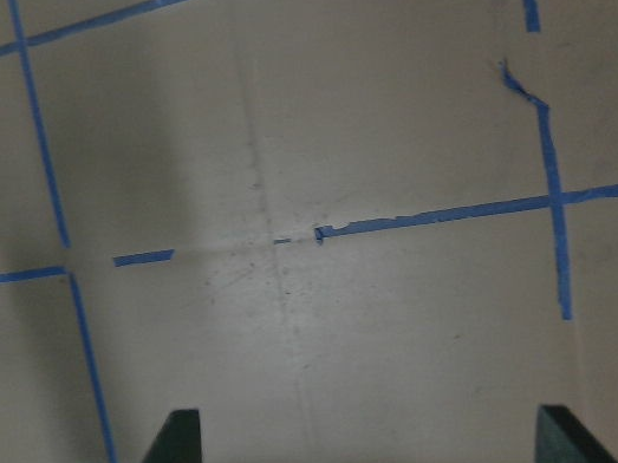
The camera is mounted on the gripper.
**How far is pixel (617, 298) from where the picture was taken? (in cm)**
Maybe 43.5 cm.

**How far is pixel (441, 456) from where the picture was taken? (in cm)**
Maybe 50.7 cm.

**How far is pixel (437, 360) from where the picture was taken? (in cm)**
Maybe 49.1 cm.

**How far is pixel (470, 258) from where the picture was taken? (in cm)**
Maybe 46.5 cm.

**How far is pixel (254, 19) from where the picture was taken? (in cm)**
Maybe 48.6 cm.

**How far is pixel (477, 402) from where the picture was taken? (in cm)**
Maybe 48.6 cm.

